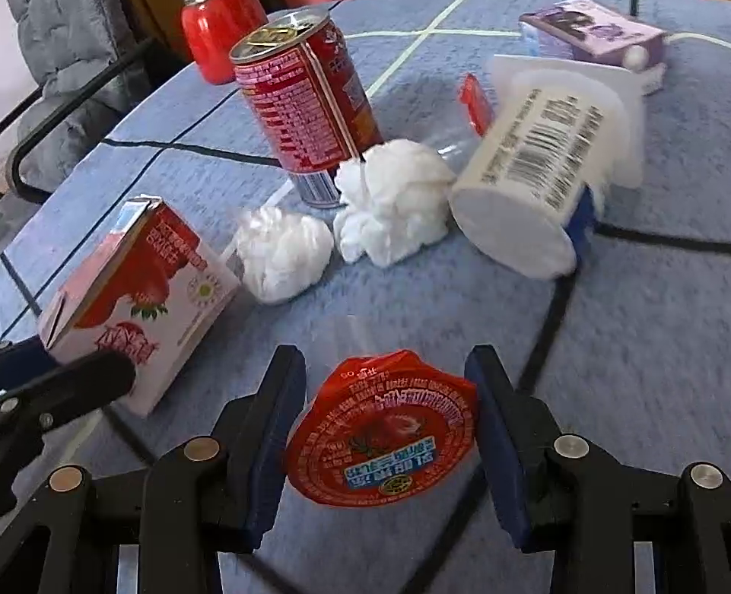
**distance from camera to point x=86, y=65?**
Roughly 518 millimeters.

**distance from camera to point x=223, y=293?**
Roughly 179 millimeters.

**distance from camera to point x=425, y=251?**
Roughly 187 millimeters.

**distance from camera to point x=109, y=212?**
Roughly 309 millimeters.

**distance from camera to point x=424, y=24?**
Roughly 329 millimeters.

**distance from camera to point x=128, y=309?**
Roughly 152 millimeters.

